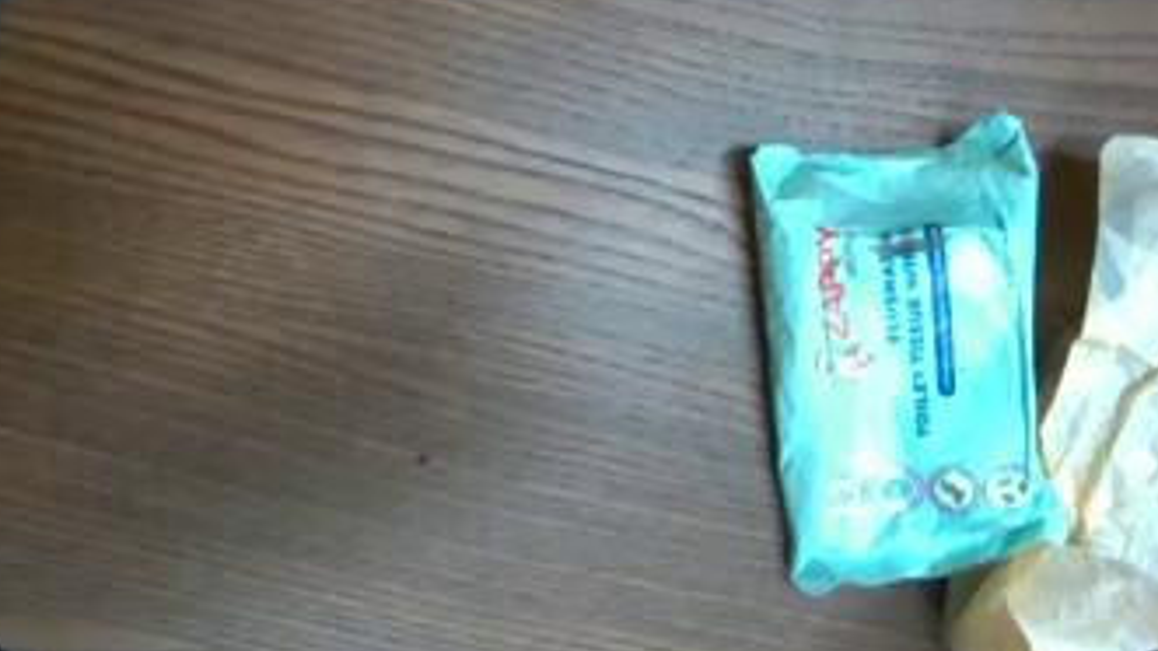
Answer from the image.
Q1. i wonder if the teal packet near <897, 229> is wider than 0.2 m
True or false?
A1. false

Q2. How long would the teal packet near <897, 229> be if I held it up to a ruler?
A2. 0.118 m

Q3. Find the distance between the teal packet near <897, 229> and the camera.
A3. 0.306 m

